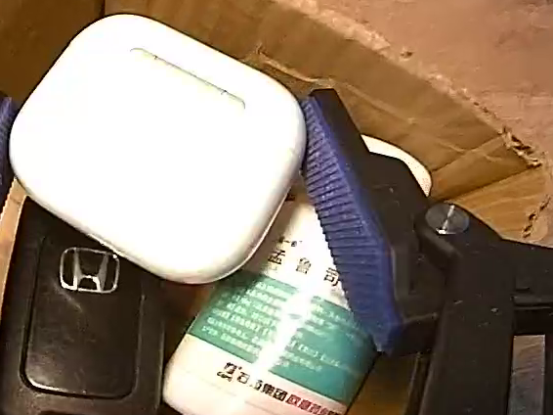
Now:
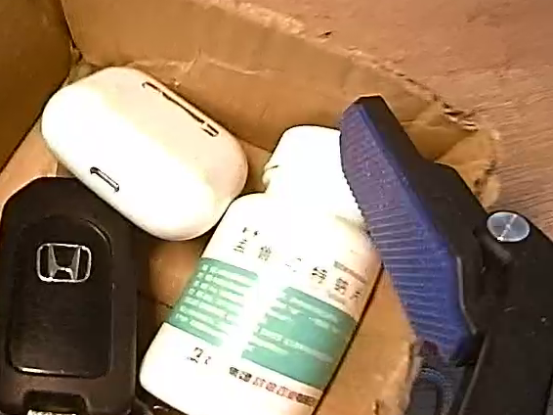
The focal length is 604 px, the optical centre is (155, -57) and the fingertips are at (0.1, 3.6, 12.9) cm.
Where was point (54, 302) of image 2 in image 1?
[76, 314]
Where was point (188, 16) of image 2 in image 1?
[259, 13]
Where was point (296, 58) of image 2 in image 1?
[368, 72]
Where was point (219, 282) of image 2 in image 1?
[254, 294]
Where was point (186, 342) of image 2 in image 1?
[216, 356]
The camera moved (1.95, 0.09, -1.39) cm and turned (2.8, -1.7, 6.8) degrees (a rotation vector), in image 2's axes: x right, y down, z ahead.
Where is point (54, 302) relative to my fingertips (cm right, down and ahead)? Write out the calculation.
Same point in image 1: (76, 314)
Lens distortion: too large to triangulate
Depth by eye: about 11.9 cm
Right of the camera: about -2.3 cm
Down from the camera: about 8.2 cm
Offset = (right, down, depth) - fingertips = (-2.3, 8.2, 11.9) - (0.1, 3.6, 12.9) = (-2.4, 4.6, -1.0) cm
Between the fingers? no
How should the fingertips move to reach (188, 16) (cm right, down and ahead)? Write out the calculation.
Same point in image 1: (259, 13)
Lens distortion: small
With the camera's turn undone = (259, 13) rotated by (-2.8, 1.7, -6.8) degrees = (288, 29)
Disparity in x = 288 - 188 = 100 px
Pixels from centre = 288 - 155 = 133 px
Depth = (focal length * move right - pixels from centre * move ahead) / disparity = (604 * 1.95 - 133 * (-1.39)) / 100 = (1177.8 - (-184.87)) / 100 = 1362.67 / 100 = 13.6 cm
Right of the camera = (x - centre x) * depth / focal length = (188 - 155) * 13.6 / 604 = 0.7 cm
Down from the camera = (y - centre y) * depth / focal length = (16 - (-57)) * 13.6 / 604 = 1.6 cm
Offset = (right, down, depth) - fingertips = (0.7, 1.6, 13.6) - (0.1, 3.6, 12.9) = (0.6, -2.0, 0.7) cm
Between the fingers? maybe
